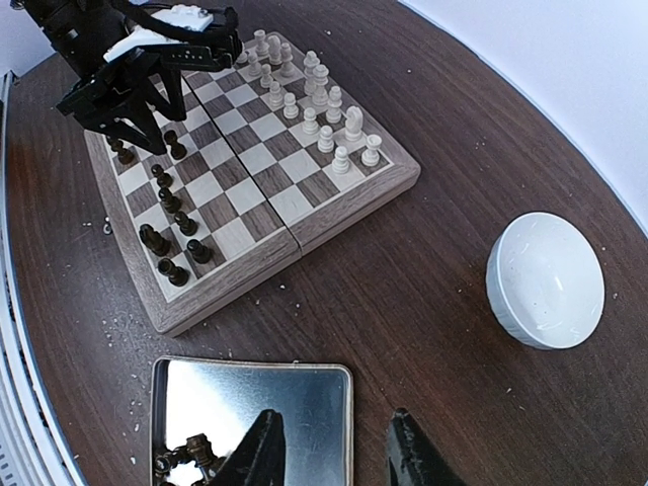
The Euclidean distance from the gripper fingertips to the dark pawn @ (176, 273) is 20.8 centimeters.
Measured at the fingertips, my distance to the metal tray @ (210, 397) is 20.8 centimeters.
The forward offset of the board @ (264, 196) from the gripper's fingertips along the tool axis is 23.5 centimeters.
Compared with the jaws, the bowl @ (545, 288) is off to the right.
The lateral shift required before the jaws line up with the board is 6.1 centimeters to the left.
